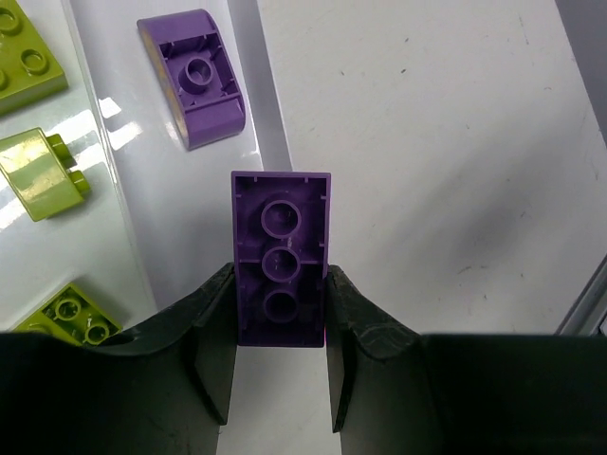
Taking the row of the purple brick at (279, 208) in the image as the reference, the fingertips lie below it.
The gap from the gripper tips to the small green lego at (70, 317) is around 0.094 m.
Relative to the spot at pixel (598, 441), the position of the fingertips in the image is higher.
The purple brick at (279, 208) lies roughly 0.033 m from the fingertips.
